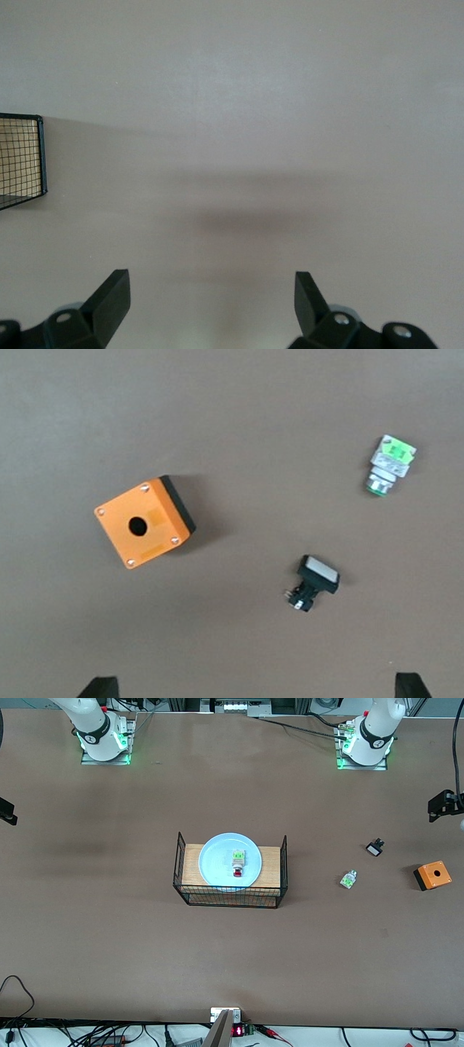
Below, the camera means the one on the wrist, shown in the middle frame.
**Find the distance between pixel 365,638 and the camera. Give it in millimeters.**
571 mm, roughly.

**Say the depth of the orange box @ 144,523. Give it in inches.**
Looks like 20.9 in.

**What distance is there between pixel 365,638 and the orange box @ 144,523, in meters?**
~0.302 m

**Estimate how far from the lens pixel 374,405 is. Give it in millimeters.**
About 505 mm.

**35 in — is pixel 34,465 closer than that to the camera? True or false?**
true

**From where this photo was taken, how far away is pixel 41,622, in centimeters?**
That's 64.6 cm.

